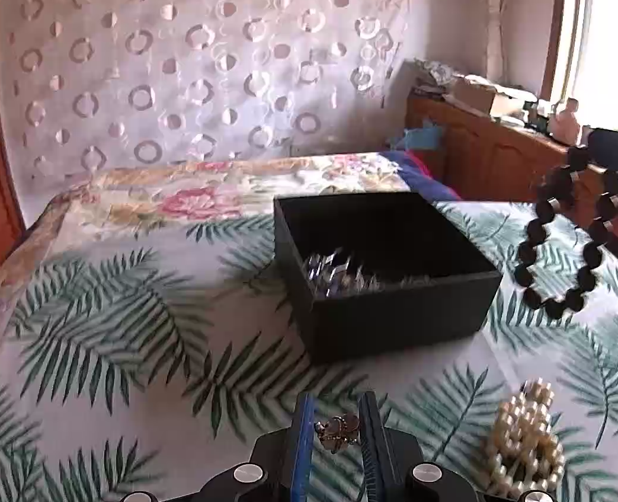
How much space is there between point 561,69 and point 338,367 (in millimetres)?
2194

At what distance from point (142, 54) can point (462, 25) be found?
1.95 metres

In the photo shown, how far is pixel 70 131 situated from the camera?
65.52 inches

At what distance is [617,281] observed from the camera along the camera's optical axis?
1.050 feet

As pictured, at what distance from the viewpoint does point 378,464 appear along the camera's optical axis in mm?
76

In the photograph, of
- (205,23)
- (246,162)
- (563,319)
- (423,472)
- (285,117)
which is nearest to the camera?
(423,472)

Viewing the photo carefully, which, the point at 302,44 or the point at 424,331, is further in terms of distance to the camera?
the point at 302,44

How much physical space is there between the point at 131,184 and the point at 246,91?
99.2cm

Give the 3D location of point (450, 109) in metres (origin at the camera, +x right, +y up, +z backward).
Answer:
(0.765, 0.824, -1.836)

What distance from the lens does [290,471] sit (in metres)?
0.07

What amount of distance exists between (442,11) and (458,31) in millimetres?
183

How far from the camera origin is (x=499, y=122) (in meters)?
1.53

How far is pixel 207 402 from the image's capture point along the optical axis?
0.19 metres

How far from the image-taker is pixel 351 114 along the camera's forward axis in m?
2.13

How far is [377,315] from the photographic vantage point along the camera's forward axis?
7.91 inches

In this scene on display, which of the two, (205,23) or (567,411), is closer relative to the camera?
(567,411)

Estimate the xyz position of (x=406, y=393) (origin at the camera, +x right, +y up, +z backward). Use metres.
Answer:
(0.058, -0.083, -0.198)
